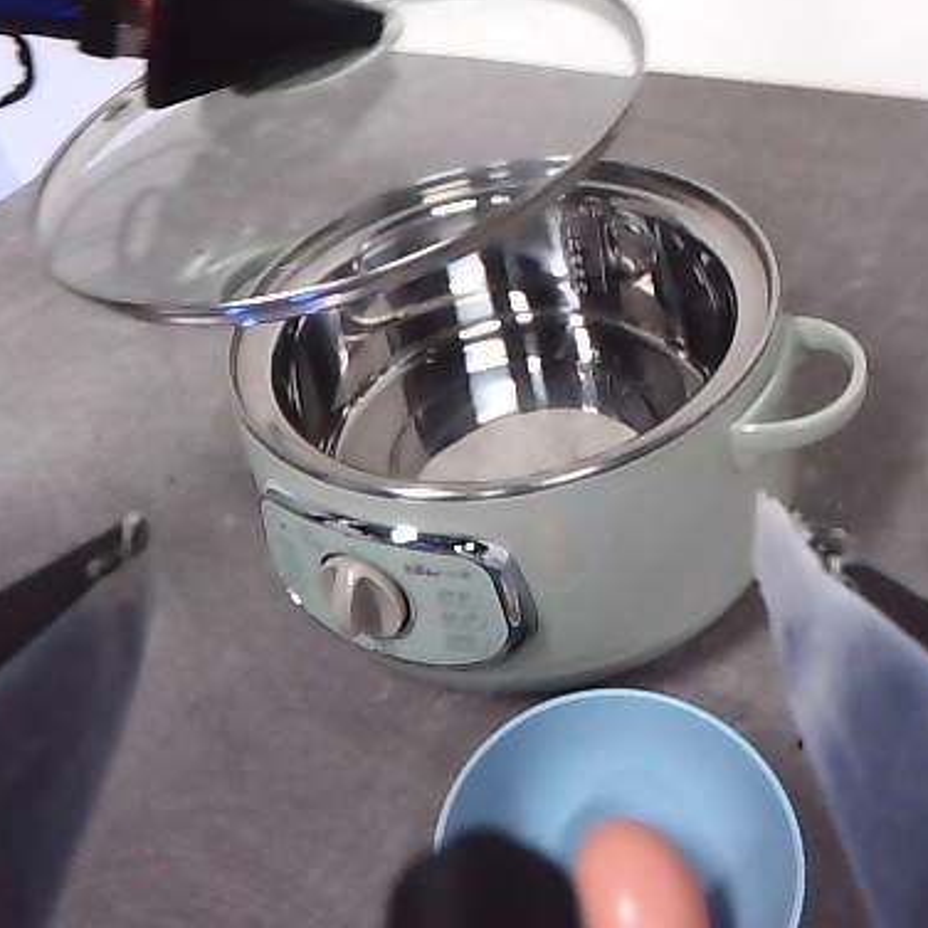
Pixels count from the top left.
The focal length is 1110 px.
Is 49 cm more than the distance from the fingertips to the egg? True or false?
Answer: True.
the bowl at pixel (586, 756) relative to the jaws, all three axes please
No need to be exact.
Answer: Right: 4 cm; down: 22 cm; forward: 21 cm.
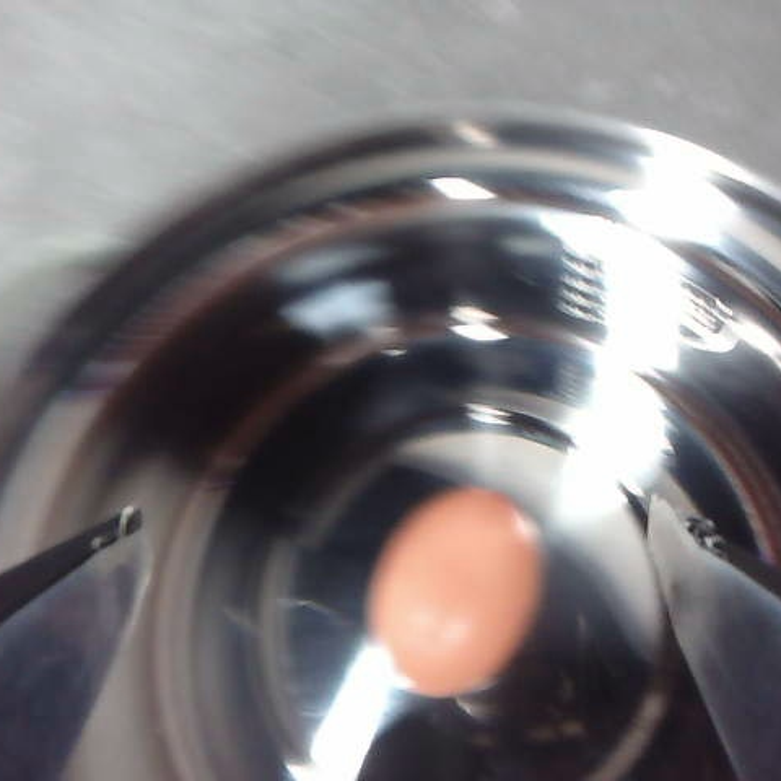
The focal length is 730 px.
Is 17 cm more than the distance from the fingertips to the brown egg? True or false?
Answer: True.
